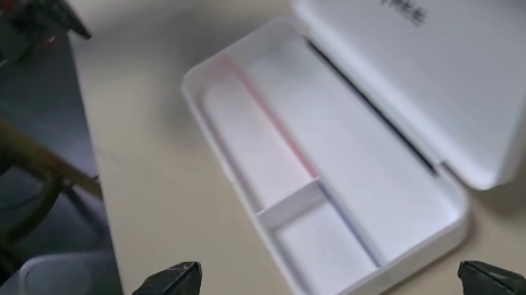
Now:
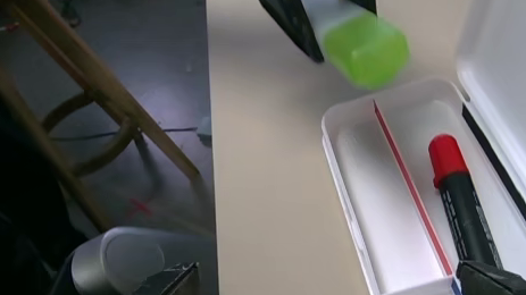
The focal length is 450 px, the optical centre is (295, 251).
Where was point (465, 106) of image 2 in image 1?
[306, 38]
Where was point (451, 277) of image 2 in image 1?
[317, 179]
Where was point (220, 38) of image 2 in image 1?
[83, 45]
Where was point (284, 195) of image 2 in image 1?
[163, 163]
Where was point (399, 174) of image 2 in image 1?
[261, 112]
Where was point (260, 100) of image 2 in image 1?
[128, 88]
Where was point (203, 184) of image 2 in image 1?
hidden
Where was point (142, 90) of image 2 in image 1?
[61, 144]
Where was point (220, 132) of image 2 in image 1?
[96, 126]
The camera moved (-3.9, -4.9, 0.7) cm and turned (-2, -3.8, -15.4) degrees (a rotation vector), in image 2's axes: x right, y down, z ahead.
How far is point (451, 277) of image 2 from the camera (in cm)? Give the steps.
Match in image 1: (317, 179)
Lens distortion: small
Without the rotation = (317, 179) rotated by (2, 3.8, 15.4) degrees = (368, 175)
Disparity in y = 175 - 277 = -102 px
Pixels from centre = 175 - 251 = -76 px
Depth = (focal length * move down - pixels from centre * move ahead) / disparity = (450 * (-4.9) - (-76) * 0.7) / (-102) = (-2205 - (-53.2)) / (-102) = -2151.8 / (-102) = 21.1 cm
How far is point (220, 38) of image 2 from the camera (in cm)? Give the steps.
Match in image 1: (83, 45)
Lens distortion: small
Without the rotation = (83, 45) rotated by (2, 3.8, 15.4) degrees = (178, -14)
Disparity in y = -14 - 38 = -52 px
Pixels from centre = -14 - 251 = -265 px
Depth = (focal length * move down - pixels from centre * move ahead) / disparity = (450 * (-4.9) - (-265) * 0.7) / (-52) = (-2205 - (-185.5)) / (-52) = -2019.5 / (-52) = 38.8 cm
